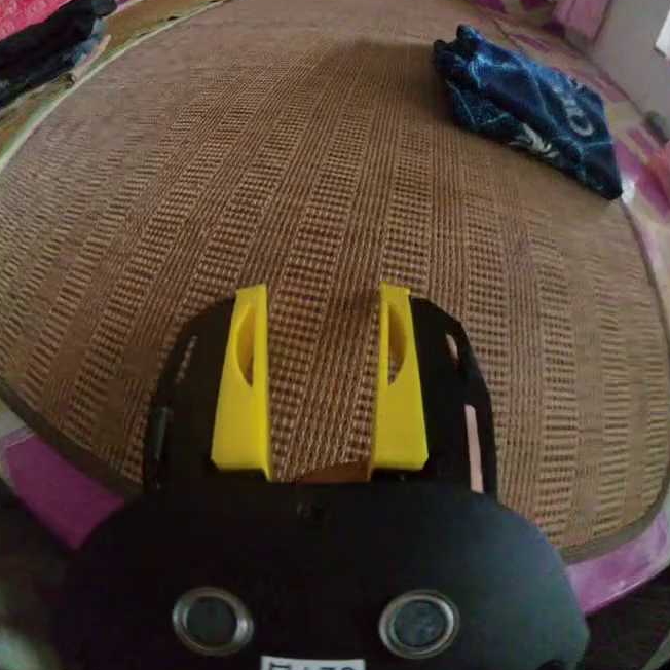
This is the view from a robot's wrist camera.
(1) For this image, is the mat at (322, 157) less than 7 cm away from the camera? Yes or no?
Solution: no
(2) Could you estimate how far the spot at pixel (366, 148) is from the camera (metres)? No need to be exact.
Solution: About 0.17 m.
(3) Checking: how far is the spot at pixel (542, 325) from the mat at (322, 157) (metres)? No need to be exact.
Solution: The distance is about 0.17 m.
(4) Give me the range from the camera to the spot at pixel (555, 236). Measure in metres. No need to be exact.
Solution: Roughly 0.16 m from the viewpoint.
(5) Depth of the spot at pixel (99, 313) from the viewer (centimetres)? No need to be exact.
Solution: That's 13 cm.
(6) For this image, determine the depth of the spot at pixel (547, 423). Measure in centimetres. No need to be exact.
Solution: Around 12 cm.
